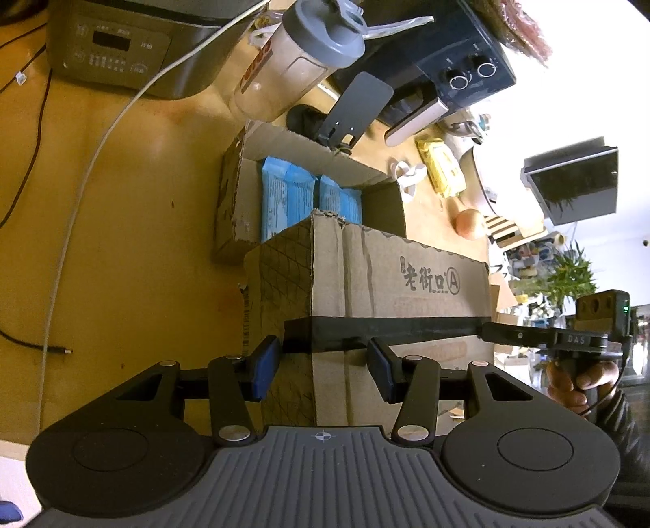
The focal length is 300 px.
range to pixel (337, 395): 5.2 in
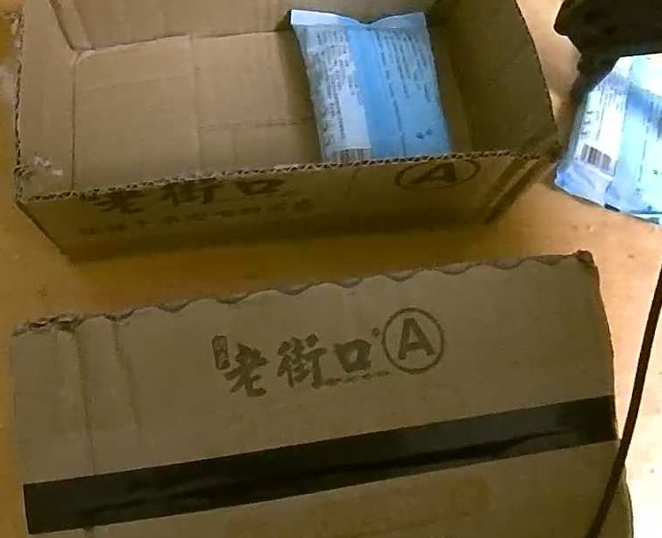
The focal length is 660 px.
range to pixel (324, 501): 8.3 in
